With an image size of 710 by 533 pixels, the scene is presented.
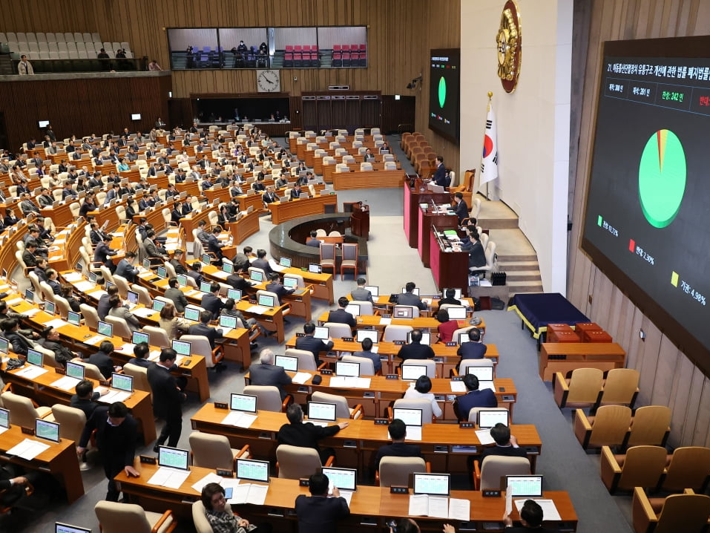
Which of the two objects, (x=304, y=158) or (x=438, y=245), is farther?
(x=304, y=158)

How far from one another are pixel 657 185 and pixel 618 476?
3.58 m

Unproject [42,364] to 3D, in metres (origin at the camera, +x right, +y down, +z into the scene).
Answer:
(-4.13, 1.29, 7.94)

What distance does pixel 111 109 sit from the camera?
2958cm

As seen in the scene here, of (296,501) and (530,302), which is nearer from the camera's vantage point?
(296,501)

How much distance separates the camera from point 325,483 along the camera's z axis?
503 cm

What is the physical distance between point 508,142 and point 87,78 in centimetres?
2212

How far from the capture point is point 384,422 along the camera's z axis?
667 centimetres

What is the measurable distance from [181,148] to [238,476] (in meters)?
23.5

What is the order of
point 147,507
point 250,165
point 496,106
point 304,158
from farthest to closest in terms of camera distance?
point 304,158
point 250,165
point 496,106
point 147,507

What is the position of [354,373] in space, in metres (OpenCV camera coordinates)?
(-0.01, 1.41, 7.88)

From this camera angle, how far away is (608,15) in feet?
31.5

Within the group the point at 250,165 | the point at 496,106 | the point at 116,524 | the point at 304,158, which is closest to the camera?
the point at 116,524

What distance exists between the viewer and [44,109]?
27.3 meters

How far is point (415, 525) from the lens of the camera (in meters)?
4.33

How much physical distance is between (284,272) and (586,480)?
287 inches

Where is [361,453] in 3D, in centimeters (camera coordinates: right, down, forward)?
(7, 207, 658)

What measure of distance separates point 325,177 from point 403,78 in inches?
479

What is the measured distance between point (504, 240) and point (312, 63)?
75.0 ft

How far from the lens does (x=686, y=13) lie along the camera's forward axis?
719cm

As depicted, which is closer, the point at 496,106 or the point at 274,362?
the point at 274,362

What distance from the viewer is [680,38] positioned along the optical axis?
6835mm

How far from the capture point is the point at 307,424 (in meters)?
6.21
